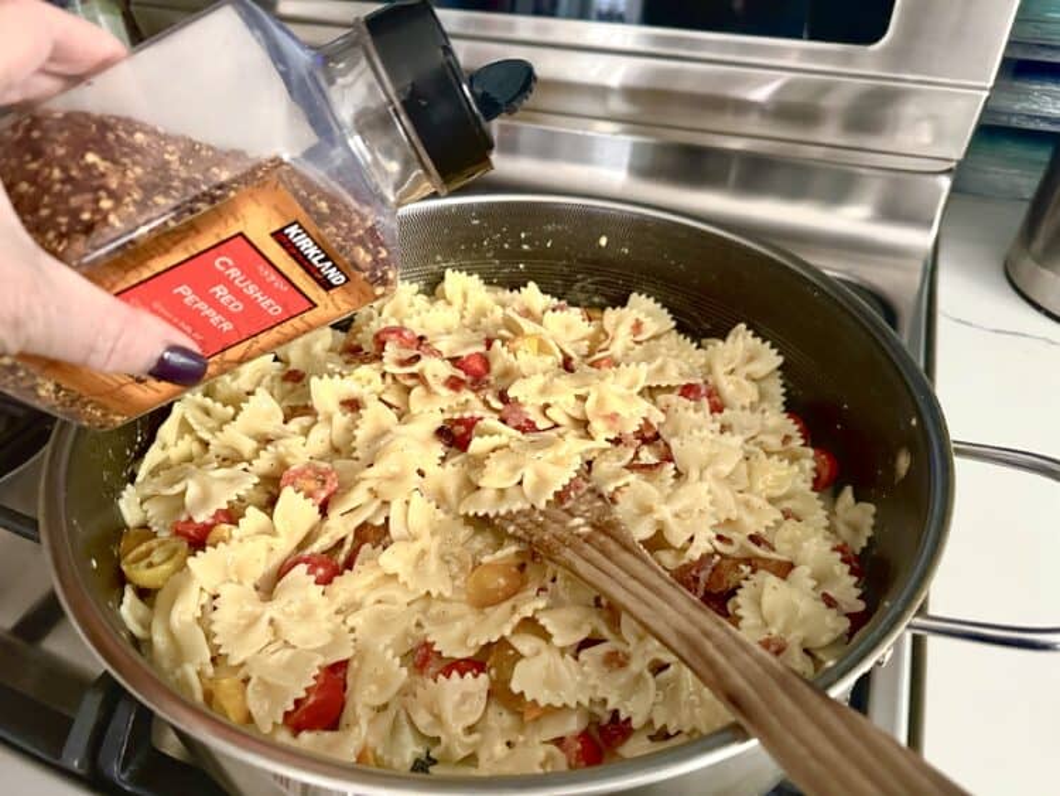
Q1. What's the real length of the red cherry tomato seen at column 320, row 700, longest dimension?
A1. 0.028 metres.

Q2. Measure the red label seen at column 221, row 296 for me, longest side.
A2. 0.053 metres.

